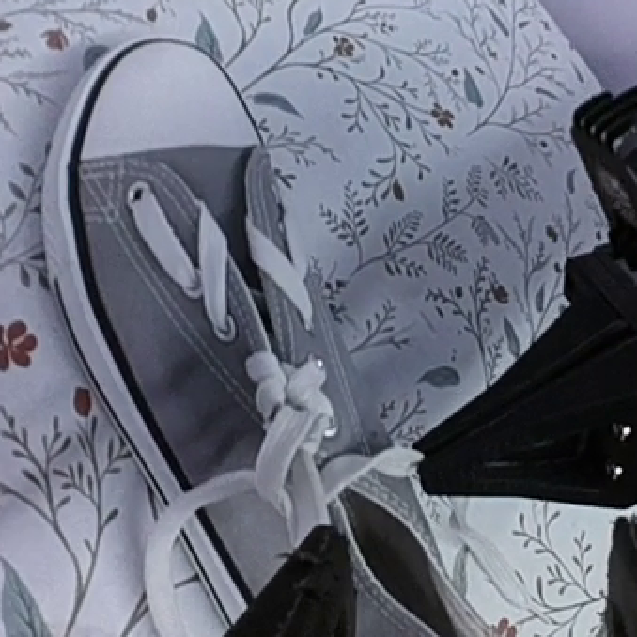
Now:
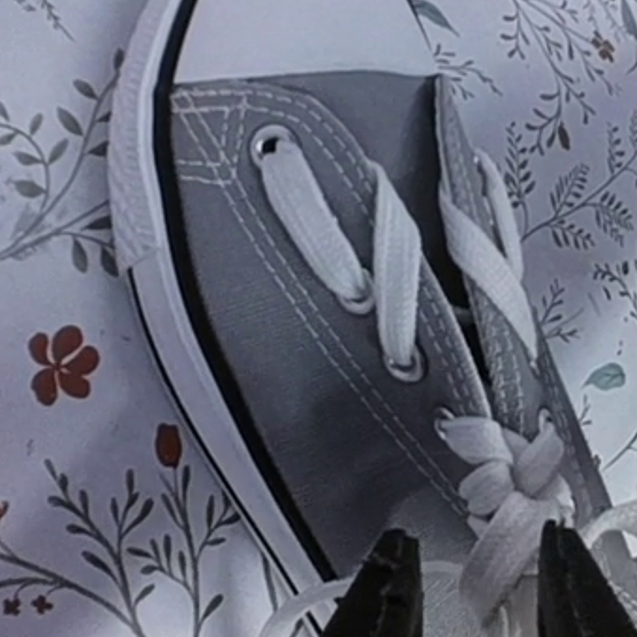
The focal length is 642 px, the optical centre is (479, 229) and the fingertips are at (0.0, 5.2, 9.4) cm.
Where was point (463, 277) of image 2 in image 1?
[258, 270]
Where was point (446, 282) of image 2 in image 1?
[246, 273]
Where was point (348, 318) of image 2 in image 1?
[188, 301]
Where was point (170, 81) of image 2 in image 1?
[77, 159]
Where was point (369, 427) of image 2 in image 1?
[207, 376]
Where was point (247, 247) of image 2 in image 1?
[126, 259]
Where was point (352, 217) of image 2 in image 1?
[186, 235]
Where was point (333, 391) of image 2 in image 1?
[184, 353]
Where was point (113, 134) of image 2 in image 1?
[44, 195]
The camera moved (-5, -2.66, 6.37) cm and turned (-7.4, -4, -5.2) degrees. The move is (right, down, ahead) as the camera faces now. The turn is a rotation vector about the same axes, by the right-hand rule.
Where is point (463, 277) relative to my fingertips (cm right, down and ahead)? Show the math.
Same point in image 1: (258, 270)
Lens distortion: too large to triangulate
Depth ≈ 12.3 cm
Right of the camera = (x − centre x) × depth / focal length = (463 − 479) × 12.3 / 642 = -0.3 cm
Down from the camera = (y − centre y) × depth / focal length = (277 − 229) × 12.3 / 642 = 0.9 cm
From the fingertips = (right, down, depth) − fingertips = (-0.3, 0.9, 12.3) − (0.0, 5.2, 9.4) = (-0.3, -4.3, 2.9) cm
Between the fingers? no
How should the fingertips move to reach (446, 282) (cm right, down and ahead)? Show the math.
Same point in image 1: (246, 273)
Lens distortion: too large to triangulate
Depth ≈ 12.3 cm
Right of the camera = (x − centre x) × depth / focal length = (446 − 479) × 12.3 / 642 = -0.6 cm
Down from the camera = (y − centre y) × depth / focal length = (282 − 229) × 12.3 / 642 = 1.0 cm
From the fingertips = (right, down, depth) − fingertips = (-0.6, 1.0, 12.3) − (0.0, 5.2, 9.4) = (-0.6, -4.2, 2.9) cm
Between the fingers? no
